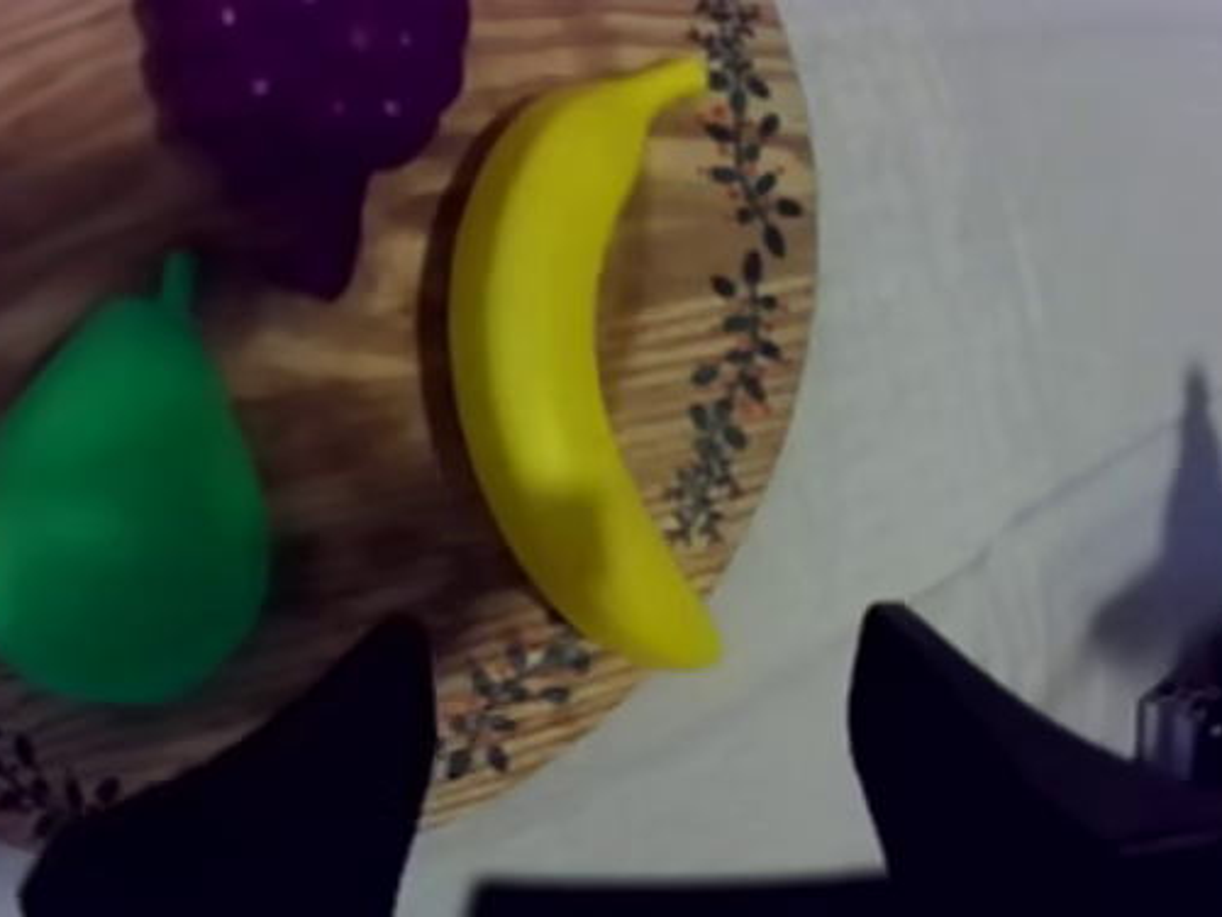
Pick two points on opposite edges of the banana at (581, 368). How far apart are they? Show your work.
Actual span ≈ 13.7 cm
Edge pixels: (575, 86), (587, 632)
Span in pixels = sqrt((587 - 575)^2 + (632 - 86)^2) = 546 px
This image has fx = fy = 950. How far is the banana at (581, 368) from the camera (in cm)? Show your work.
Distance = focal length * actual span / span in pixels = 950 * 13.7 / 546 = 23.8 cm
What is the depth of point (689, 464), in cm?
25.9
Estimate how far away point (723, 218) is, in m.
0.251
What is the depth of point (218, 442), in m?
0.179
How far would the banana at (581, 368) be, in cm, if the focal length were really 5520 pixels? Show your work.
Distance = focal length * actual span / span in pixels = 5520 * 13.7 / 546 = 138.5 cm
